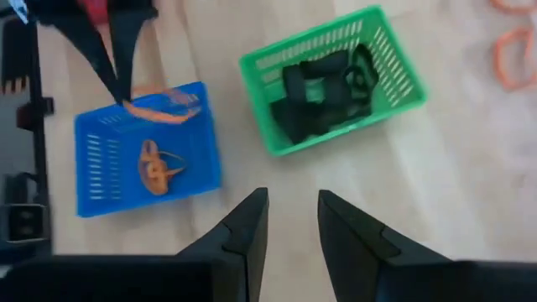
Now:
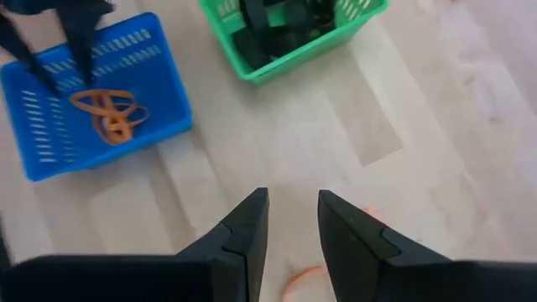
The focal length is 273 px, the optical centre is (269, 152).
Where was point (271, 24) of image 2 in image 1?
[308, 98]
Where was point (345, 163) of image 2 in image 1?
hidden
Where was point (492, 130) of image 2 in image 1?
out of view
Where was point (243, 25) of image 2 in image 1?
[284, 94]
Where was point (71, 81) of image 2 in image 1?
[130, 127]
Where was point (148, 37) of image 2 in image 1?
[196, 99]
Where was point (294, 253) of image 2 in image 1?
out of view
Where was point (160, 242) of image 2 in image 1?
hidden
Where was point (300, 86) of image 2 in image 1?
[330, 160]
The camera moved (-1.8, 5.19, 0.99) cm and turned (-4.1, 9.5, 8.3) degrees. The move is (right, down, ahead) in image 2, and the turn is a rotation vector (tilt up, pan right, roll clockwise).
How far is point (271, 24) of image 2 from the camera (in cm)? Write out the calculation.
Match in image 1: (308, 98)
Lens distortion: small
With the camera's turn undone = (308, 98) rotated by (4.1, -9.5, -8.3) degrees = (253, 76)
Disparity in y = 76 - 24 = 52 px
Pixels from centre = 76 - 152 = -76 px
Depth = (focal length * move down - pixels from centre * move ahead) / disparity = (273 * 5.19 - (-76) * 0.99) / 52 = (1416.87 - (-75.24)) / 52 = 1492.11 / 52 = 28.7 cm
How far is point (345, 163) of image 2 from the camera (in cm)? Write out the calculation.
Match in image 1: hidden, so can't triangulate
Estimated depth ≈ 28.4 cm
